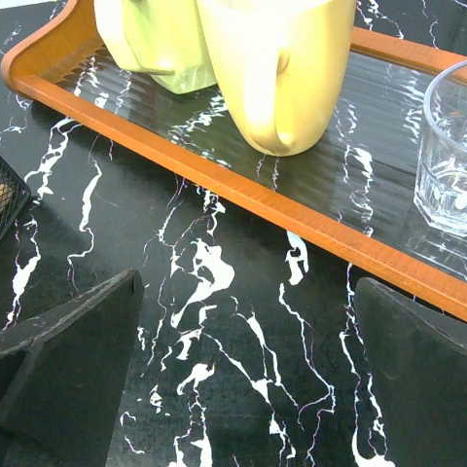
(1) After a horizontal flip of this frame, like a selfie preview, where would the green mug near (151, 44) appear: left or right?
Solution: right
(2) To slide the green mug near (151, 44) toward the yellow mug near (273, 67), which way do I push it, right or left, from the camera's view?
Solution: right
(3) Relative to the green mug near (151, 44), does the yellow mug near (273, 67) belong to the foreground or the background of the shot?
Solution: the foreground
